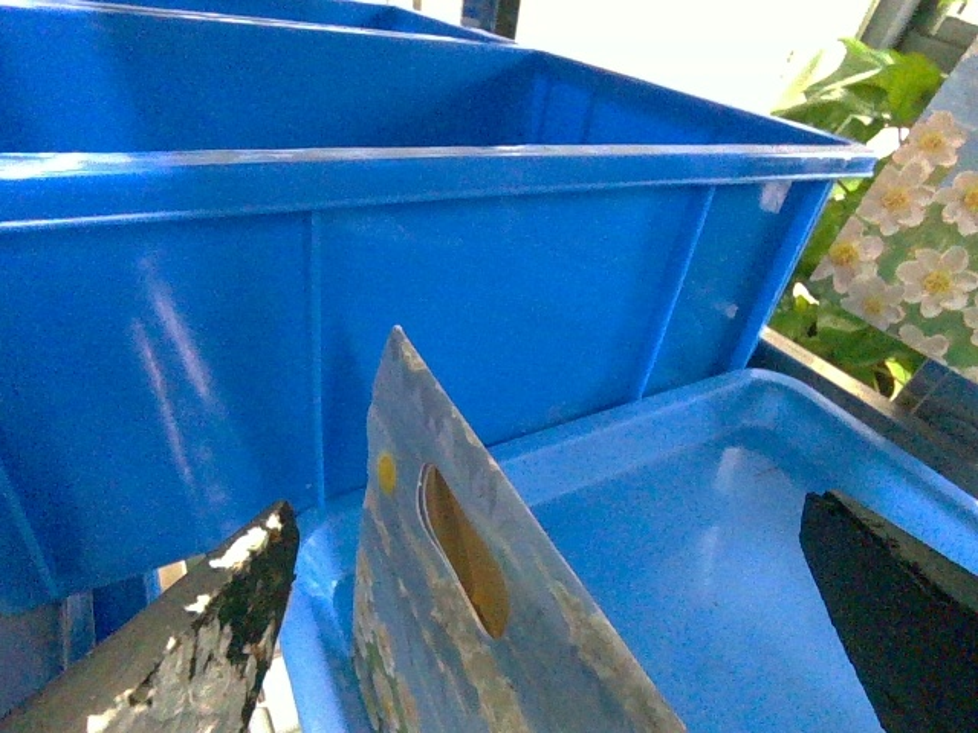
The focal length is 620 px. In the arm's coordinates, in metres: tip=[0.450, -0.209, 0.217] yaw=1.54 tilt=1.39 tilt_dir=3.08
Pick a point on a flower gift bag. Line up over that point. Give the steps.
Flower gift bag: pixel (480, 634)
Going straight down, the gripper lands at: (542, 557)
Error right in the image ≈ -0.006 m
Error up in the image ≈ 0.001 m
Image right, in the arm's axes = (cos(yaw), sin(yaw)) = (cos(1.54), sin(1.54)) = (0.031, 1.000)
Image up, in the arm's axes = (-sin(yaw), cos(yaw)) = (-1.000, 0.031)
Move = error right * image right + error up * image up = -0.006 * (0.031, 1.000) + 0.001 * (-1.000, 0.031) = (-0.001, -0.006) m
Target = tip + move = (0.450, -0.209) + (-0.001, -0.006) = (0.449, -0.215) m
Distance to move = sqrt((-0.001)^2 + (-0.006)^2) = 0.006 m
Already lined up (within 0.02 m)? 0.006 < 0.02, so yes
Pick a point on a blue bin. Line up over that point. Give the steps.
Blue bin: pixel (578, 232)
Going straight down, the gripper lands at: (542, 557)
Error right in the image ≈ 0.032 m
Error up in the image ≈ 0.184 m
Image right, in the arm's axes = (cos(yaw), sin(yaw)) = (cos(1.54), sin(1.54)) = (0.031, 1.000)
Image up, in the arm's axes = (-sin(yaw), cos(yaw)) = (-1.000, 0.031)
Move = error right * image right + error up * image up = 0.032 * (0.031, 1.000) + 0.184 * (-1.000, 0.031) = (-0.183, 0.038) m
Target = tip + move = (0.450, -0.209) + (-0.183, 0.038) = (0.267, -0.171) m
Distance to move = sqrt((-0.183)^2 + 0.038^2) = 0.187 m
Already lined up (within 0.02 m)? 0.187 >= 0.02, so no
